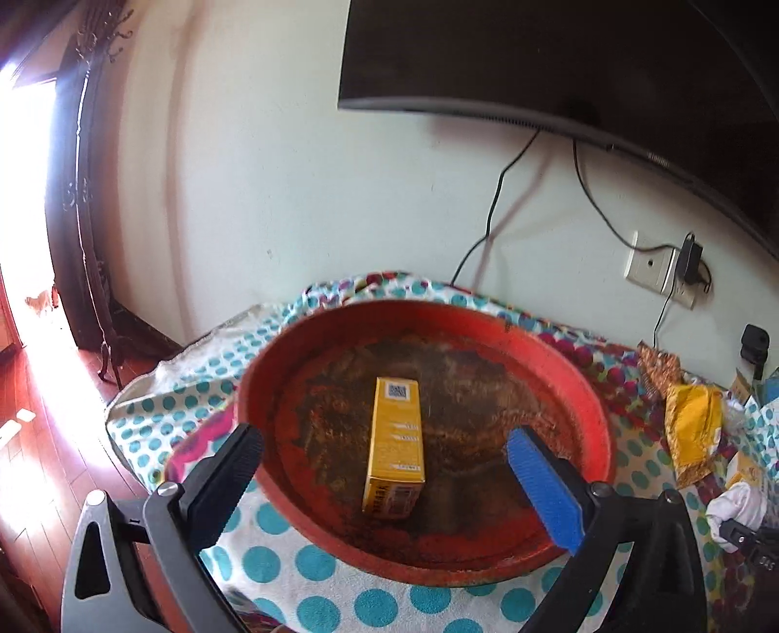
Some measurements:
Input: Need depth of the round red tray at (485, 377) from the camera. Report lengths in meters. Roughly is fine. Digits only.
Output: 0.32
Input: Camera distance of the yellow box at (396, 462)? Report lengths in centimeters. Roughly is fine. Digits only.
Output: 16
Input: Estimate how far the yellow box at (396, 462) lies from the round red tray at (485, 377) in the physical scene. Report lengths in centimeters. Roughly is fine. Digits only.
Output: 20
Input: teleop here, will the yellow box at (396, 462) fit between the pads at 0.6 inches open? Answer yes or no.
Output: No.
